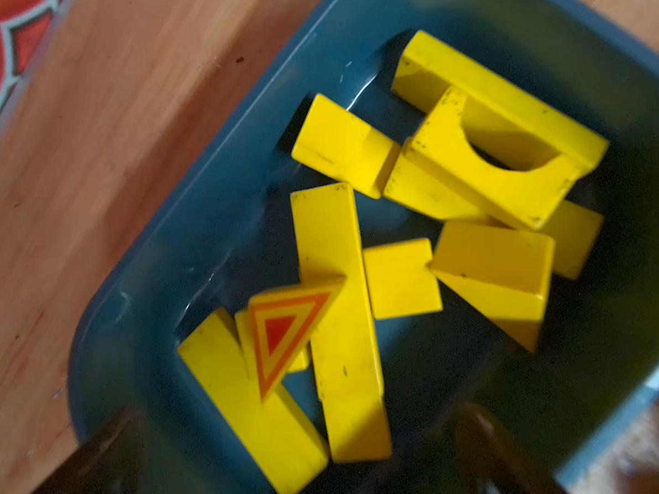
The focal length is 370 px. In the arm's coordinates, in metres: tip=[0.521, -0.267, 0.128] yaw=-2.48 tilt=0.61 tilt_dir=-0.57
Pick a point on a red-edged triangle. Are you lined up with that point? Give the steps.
Red-edged triangle: at (283, 335)
Spot straight below the gripper: (334, 352)
Error right in the picture ≈ -0.016 m
Error up in the picture ≈ 0.011 m
Picture right, in the arm's axes = (cos(yaw), sin(yaw)) = (cos(-2.48), sin(-2.48)) = (-0.789, -0.614)
Picture up, in the arm's axes = (-sin(yaw), cos(yaw)) = (0.614, -0.789)
Move = error right * picture right + error up * picture up = -0.016 * (-0.789, -0.614) + 0.011 * (0.614, -0.789) = (0.019, 0.001) m
Target = tip + move = (0.521, -0.267) + (0.019, 0.001) = (0.540, -0.266) m
Distance to move = sqrt(0.019^2 + 0.001^2) = 0.019 m
Lined up (within 0.02 m)? 0.019 < 0.02, so yes
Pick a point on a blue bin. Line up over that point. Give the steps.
Blue bin: at (221, 136)
Spot straight below the gripper: (334, 352)
Error right in the picture ≈ -0.040 m
Error up in the picture ≈ 0.086 m
Picture right, in the arm's axes = (cos(yaw), sin(yaw)) = (cos(-2.48), sin(-2.48)) = (-0.789, -0.614)
Picture up, in the arm's axes = (-sin(yaw), cos(yaw)) = (0.614, -0.789)
Move = error right * picture right + error up * picture up = -0.040 * (-0.789, -0.614) + 0.086 * (0.614, -0.789) = (0.084, -0.043) m
Target = tip + move = (0.521, -0.267) + (0.084, -0.043) = (0.605, -0.310) m
Distance to move = sqrt(0.084^2 + (-0.043)^2) = 0.094 m
Already lined up (within 0.02 m)? 0.094 >= 0.02, so no
